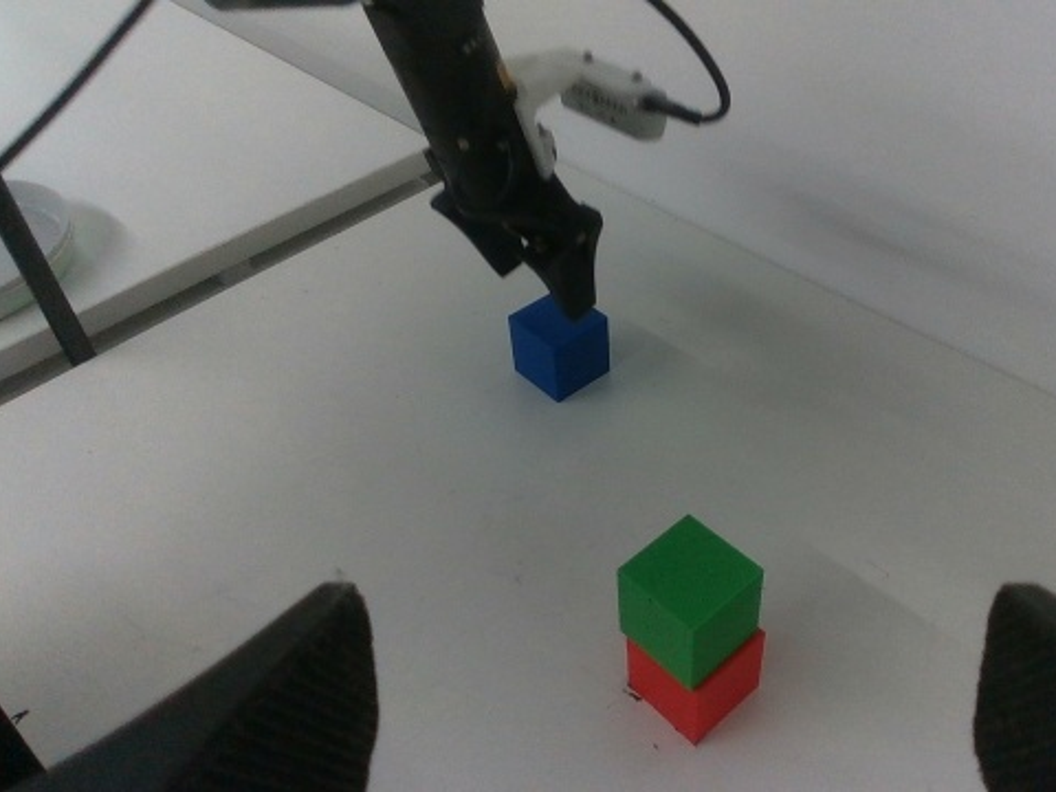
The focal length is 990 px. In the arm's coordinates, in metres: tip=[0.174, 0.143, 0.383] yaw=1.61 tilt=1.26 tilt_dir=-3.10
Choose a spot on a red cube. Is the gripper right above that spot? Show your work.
Red cube: at (696, 711)
Where the gripper would land: below the image
Offset right in the image ≈ 0.028 m
Offset up in the image ≈ 0.217 m
Image right, in the arm's axes = (cos(yaw), sin(yaw)) = (cos(1.61), sin(1.61)) = (-0.039, 0.999)
Image up, in the arm's axes = (-sin(yaw), cos(yaw)) = (-0.999, -0.039)
Move = offset right · image right + offset up · image up = 0.028 · (-0.039, 0.999) + 0.217 · (-0.999, -0.039) = (-0.218, 0.020) m
Target = tip + move = (0.174, 0.143) + (-0.218, 0.020) = (-0.044, 0.163) m
Length of the move = √((-0.218)² + 0.020²) = 0.219 m
Lined up (within 0.02 m)? 0.219 ≥ 0.02, so no
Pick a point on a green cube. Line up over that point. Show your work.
Green cube: at (691, 581)
Where the gripper would land: below the image
Offset right in the image ≈ 0.023 m
Offset up in the image ≈ 0.235 m
Image right, in the arm's axes = (cos(yaw), sin(yaw)) = (cos(1.61), sin(1.61)) = (-0.039, 0.999)
Image up, in the arm's axes = (-sin(yaw), cos(yaw)) = (-0.999, -0.039)
Move = offset right · image right + offset up · image up = 0.023 · (-0.039, 0.999) + 0.235 · (-0.999, -0.039) = (-0.236, 0.014) m
Target = tip + move = (0.174, 0.143) + (-0.236, 0.014) = (-0.062, 0.157) m
Length of the move = √((-0.236)² + 0.014²) = 0.236 m
Lined up to begin with (within 0.02 m)? 0.236 ≥ 0.02, so no
